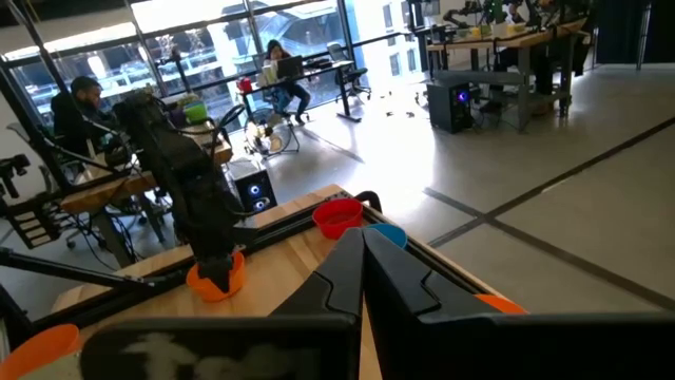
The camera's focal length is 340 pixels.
(1) How far away from the viewer does the spot at pixel (108, 230) sit? Reply in plain English.
Solution: 1.59 m.
(2) Tell me the distance from the viewpoint to the spot at pixel (362, 18). Reply in plain English.
Solution: Looks like 5.07 m.
(3) Which is nearer in depth, the spot at pixel (487, 216) or the spot at pixel (488, 31)? Reply in plain English.
Solution: Should be the spot at pixel (487, 216).
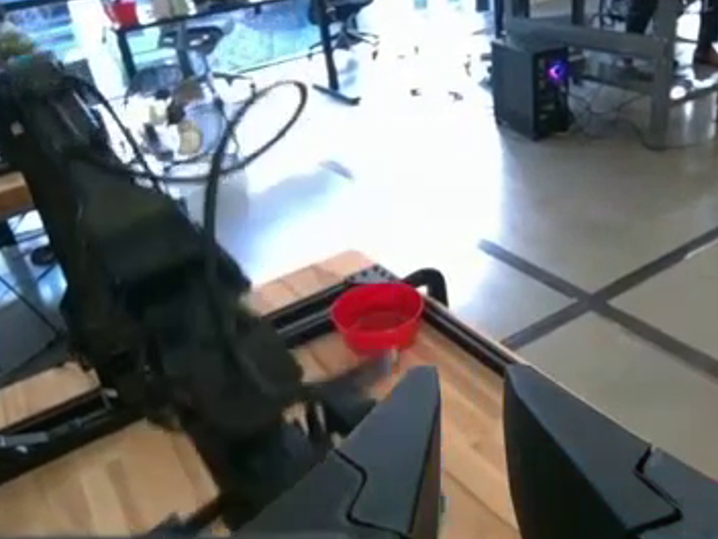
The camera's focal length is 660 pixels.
(4) How far away from the viewer does the spot at pixel (333, 39) sit? Reply in plain English.
Solution: 5.32 m.
(5) Tell me the distance from the viewpoint to the spot at pixel (182, 468). Reply in plain English.
Solution: Looks like 0.73 m.
(6) Which is nearer in depth, the spot at pixel (160, 54) or the spot at pixel (374, 513)? Reply in plain English.
Solution: Should be the spot at pixel (374, 513).
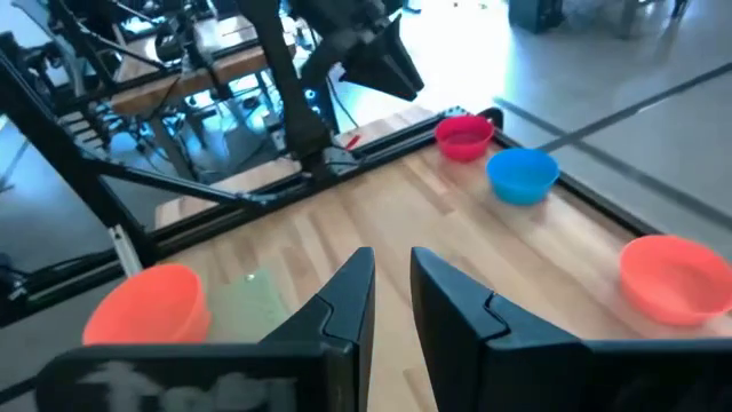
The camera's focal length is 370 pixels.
(7) How far away from the viewer does the spot at pixel (390, 365) sit? Reply in plain English.
Solution: 0.48 m.
(8) Tell me the distance from the viewpoint to the spot at pixel (432, 264). Reply in plain English.
Solution: Looks like 0.09 m.
(9) Which is nearer in depth, the spot at pixel (620, 214) or the spot at pixel (65, 95)? Reply in plain English.
Solution: Should be the spot at pixel (620, 214).
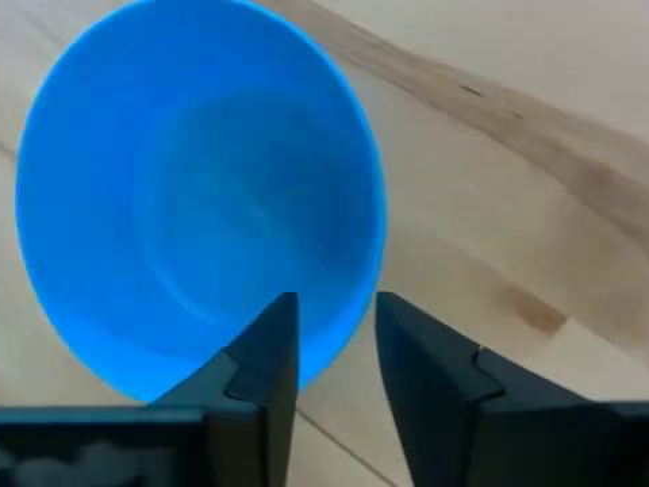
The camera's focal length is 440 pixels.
(10) How far away from the viewer does the spot at pixel (64, 66) sit? Reply in plain English.
Solution: 0.12 m.
(11) Tell me the distance from the viewpoint to the spot at pixel (47, 271). Reply in plain English.
Solution: Looks like 0.13 m.
(12) Which is nearer in depth, the spot at pixel (241, 272) or the spot at pixel (617, 306)? Reply in plain English.
Solution: Should be the spot at pixel (617, 306).
